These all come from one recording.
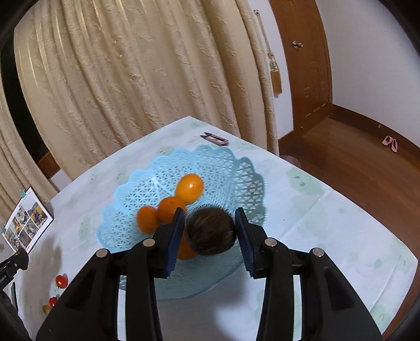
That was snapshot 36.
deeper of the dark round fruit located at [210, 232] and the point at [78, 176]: the point at [78, 176]
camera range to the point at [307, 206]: 16.9 centimeters
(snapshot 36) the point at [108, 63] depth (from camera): 49.2 centimeters
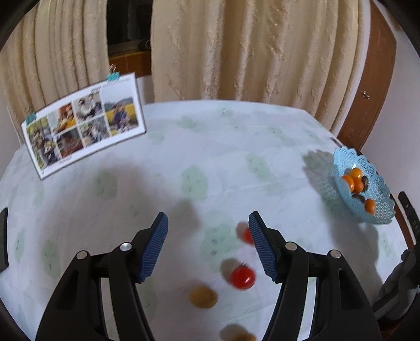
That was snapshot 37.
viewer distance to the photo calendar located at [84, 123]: 24.9 centimeters
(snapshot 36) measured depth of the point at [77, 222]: 28.0 centimeters
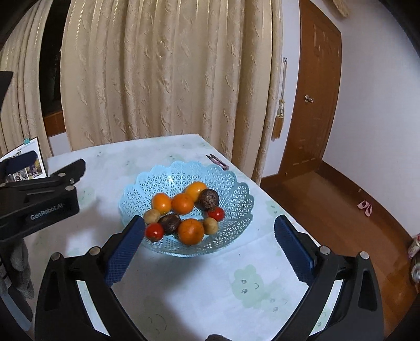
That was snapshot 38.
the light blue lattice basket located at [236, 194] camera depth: 28.7 centimeters
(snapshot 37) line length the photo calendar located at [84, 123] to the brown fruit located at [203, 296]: 35.9 centimeters
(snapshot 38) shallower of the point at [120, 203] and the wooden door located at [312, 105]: the point at [120, 203]
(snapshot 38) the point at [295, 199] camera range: 148.1 centimeters
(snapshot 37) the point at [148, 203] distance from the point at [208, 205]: 8.7 centimeters
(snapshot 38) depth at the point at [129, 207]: 23.2 centimeters
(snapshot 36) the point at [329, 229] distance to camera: 13.5 centimeters
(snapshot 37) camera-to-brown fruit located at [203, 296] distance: 12.6 centimeters
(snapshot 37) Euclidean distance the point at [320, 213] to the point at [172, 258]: 24.2 centimeters
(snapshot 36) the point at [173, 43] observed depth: 52.7 centimeters
